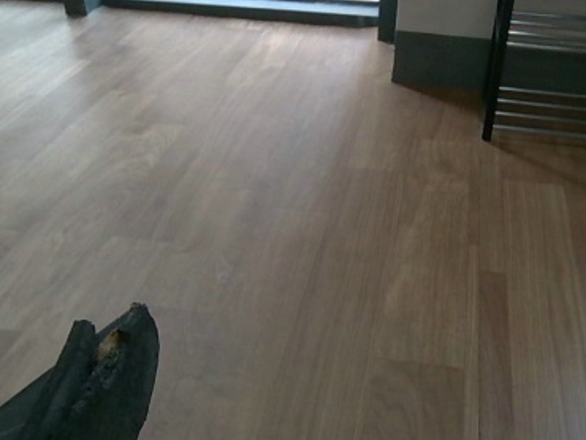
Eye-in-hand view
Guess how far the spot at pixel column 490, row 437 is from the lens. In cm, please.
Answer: 65
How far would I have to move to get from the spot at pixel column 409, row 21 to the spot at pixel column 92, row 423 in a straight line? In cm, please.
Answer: 131
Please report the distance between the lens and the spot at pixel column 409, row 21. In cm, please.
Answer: 129
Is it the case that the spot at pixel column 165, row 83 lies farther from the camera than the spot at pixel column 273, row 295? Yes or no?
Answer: yes
